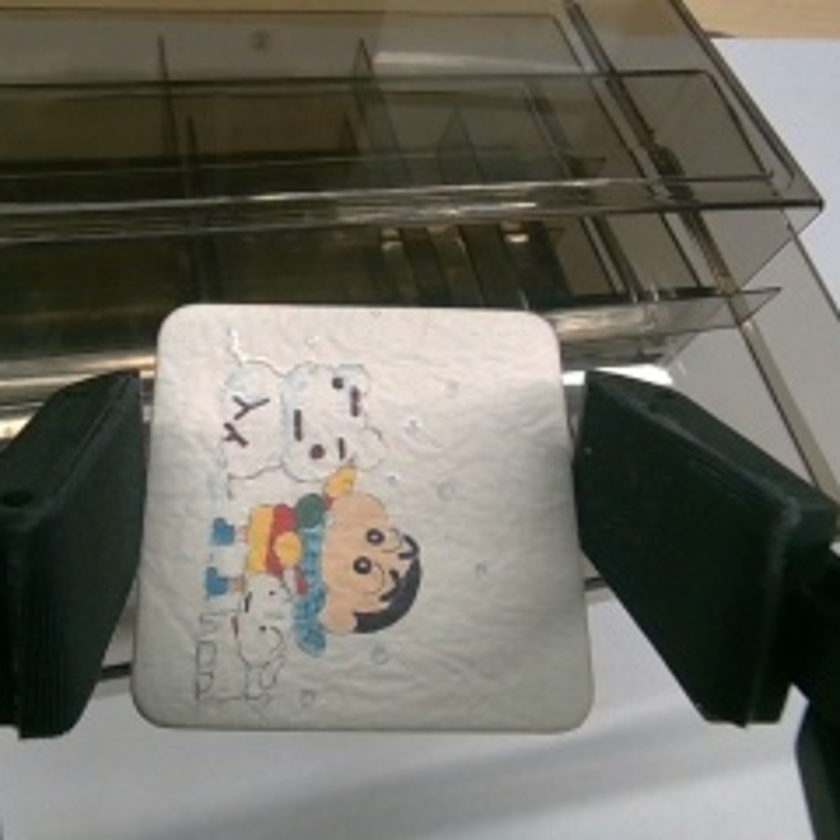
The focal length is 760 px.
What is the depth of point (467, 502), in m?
0.10
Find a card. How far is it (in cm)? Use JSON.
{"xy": [358, 582], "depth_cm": 9.5}
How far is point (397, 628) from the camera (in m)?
0.09
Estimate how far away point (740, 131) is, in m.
0.19
